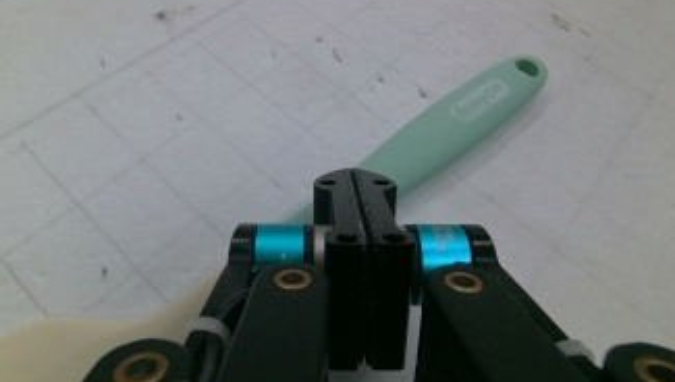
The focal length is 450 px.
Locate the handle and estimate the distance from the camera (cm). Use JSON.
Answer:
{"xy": [464, 119], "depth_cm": 13.8}

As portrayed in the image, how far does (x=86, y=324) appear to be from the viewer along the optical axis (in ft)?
0.309

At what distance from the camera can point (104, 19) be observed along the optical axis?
142mm

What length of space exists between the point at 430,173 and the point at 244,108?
2.26 inches

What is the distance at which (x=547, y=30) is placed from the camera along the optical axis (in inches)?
6.90

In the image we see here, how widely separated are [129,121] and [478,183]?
101 millimetres

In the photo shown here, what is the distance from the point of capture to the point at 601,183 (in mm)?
140

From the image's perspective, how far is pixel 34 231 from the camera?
0.102 meters

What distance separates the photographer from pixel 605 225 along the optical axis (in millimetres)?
132

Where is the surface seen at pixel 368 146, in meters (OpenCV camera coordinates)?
(0.009, -0.013, 0.132)

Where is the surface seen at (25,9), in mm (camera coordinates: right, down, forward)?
(-101, -59, 138)

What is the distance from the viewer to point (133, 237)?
106 millimetres

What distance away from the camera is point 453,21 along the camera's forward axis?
6.66 inches

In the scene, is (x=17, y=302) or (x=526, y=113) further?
(x=526, y=113)

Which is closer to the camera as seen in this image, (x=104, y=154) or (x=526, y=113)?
(x=104, y=154)

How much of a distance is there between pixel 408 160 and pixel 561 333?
0.230ft

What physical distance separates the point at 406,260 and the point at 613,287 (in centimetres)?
7.7

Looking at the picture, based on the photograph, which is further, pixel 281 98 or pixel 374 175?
pixel 281 98
